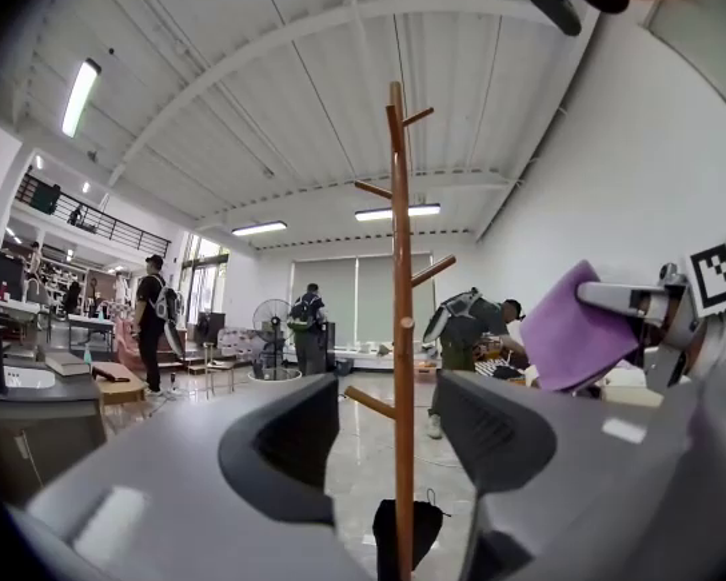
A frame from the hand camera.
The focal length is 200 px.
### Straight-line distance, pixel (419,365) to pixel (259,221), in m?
Close to 3.871 m.

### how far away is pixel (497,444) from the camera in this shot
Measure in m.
Somewhere near 0.061 m.

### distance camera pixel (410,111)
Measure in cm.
Looks like 137.1 cm.

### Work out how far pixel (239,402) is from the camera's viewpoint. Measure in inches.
It's 2.9 in away.

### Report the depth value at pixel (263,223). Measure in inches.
Approximately 119.3 in.

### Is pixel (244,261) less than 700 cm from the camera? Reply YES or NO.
YES

